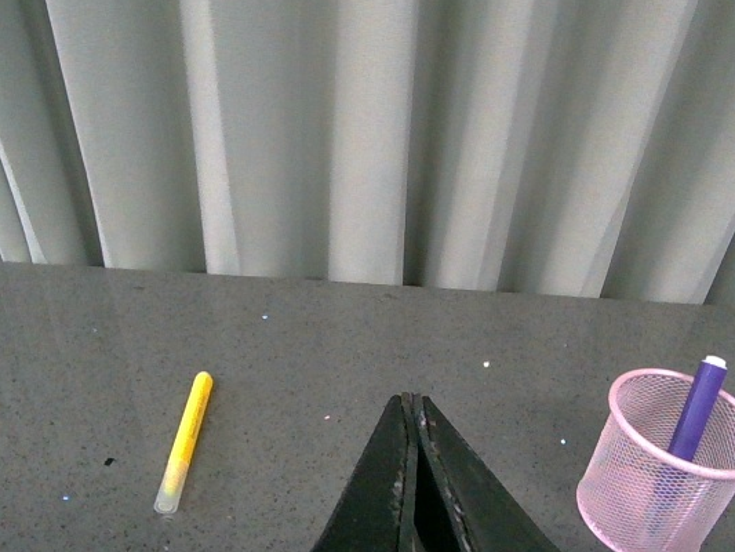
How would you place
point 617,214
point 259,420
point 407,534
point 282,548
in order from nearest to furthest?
point 407,534 → point 282,548 → point 259,420 → point 617,214

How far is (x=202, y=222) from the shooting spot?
2.209ft

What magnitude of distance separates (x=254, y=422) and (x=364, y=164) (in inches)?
11.10

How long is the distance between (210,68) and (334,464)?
0.375 metres

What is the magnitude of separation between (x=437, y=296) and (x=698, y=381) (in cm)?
31.6

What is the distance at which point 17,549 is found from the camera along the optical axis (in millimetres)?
326

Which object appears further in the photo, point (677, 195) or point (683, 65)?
point (677, 195)

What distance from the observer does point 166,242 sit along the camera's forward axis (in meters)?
0.649

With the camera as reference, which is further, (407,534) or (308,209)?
(308,209)

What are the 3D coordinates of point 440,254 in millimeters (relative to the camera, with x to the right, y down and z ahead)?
(84, -24, 645)

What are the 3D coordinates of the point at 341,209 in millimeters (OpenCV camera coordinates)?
(-29, -73, 608)

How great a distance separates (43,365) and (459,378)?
0.379 meters

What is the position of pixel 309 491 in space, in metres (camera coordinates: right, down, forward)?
(-0.041, 0.152, 0.381)

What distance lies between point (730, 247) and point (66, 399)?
733 millimetres

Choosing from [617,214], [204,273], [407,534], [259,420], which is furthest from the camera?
[204,273]

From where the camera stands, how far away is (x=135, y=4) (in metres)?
0.513

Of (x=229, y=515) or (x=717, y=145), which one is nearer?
(x=229, y=515)

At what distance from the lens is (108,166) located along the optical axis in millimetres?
568

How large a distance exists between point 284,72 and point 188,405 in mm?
327

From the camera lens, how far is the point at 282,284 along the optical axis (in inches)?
24.92

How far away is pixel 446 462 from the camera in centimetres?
7.7

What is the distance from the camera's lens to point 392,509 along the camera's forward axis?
0.223 feet

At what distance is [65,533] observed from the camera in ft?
1.111
